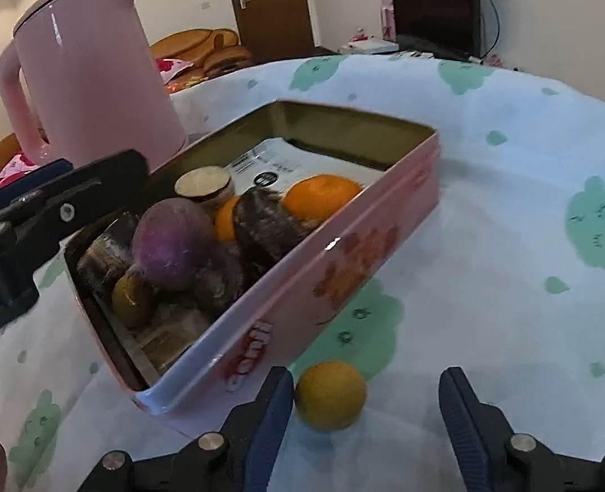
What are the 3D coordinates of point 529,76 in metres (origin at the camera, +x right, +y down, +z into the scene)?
(0.159, -0.134, 0.193)

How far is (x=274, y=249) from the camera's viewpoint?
13.0 centimetres

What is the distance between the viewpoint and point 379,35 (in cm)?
230.0

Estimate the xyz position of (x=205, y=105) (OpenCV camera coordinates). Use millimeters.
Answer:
(-113, -158, 357)

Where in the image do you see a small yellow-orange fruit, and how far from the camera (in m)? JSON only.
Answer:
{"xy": [330, 394], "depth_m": 0.108}

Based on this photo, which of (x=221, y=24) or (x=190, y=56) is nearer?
(x=190, y=56)

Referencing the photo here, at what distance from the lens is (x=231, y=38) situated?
10.613 ft

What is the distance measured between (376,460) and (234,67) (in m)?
3.477

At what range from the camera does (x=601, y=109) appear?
15.8cm

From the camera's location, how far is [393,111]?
9.57 inches

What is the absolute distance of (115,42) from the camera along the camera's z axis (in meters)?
0.233

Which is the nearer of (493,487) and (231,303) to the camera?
(493,487)

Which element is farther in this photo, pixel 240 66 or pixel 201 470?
pixel 240 66

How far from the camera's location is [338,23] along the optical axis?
2.977 m

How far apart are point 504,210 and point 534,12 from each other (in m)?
1.437

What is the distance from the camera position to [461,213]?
0.629 feet

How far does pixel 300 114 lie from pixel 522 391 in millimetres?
238

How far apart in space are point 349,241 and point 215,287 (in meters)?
0.064
